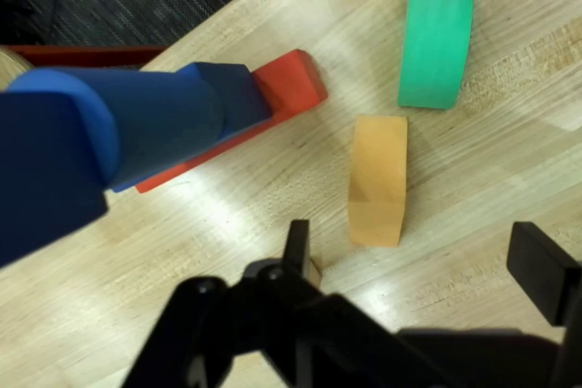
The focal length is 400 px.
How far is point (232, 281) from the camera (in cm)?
34.7
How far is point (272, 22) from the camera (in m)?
0.28
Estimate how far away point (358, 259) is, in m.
0.33
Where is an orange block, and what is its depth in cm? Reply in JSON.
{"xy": [376, 180], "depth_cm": 26.0}
